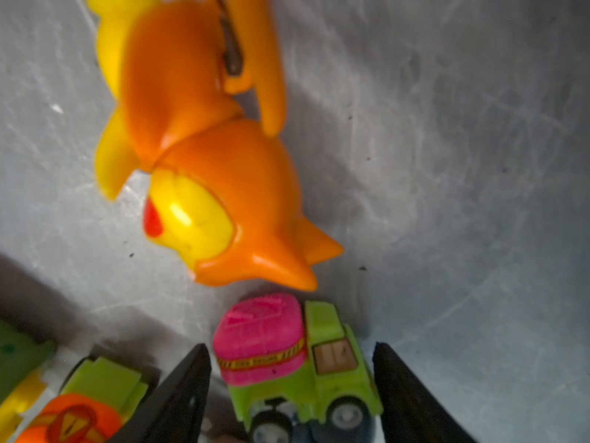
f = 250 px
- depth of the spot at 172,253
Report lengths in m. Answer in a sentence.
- The distance from the camera to the spot at 172,253 is 0.091 metres.
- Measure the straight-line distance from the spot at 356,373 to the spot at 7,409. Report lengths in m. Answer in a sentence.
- distance from the spot at 356,373 to the spot at 7,409 is roughly 0.109 metres
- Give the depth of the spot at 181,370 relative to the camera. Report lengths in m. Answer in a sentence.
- From the look of it, the spot at 181,370 is 0.079 metres from the camera.
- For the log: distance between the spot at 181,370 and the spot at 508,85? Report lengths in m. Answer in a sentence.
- As the crow flies, the spot at 181,370 to the spot at 508,85 is 0.135 metres.
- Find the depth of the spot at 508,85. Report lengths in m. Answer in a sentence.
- The camera is separated from the spot at 508,85 by 0.080 metres.
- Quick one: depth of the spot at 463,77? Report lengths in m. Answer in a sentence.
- The camera depth at the spot at 463,77 is 0.079 metres.
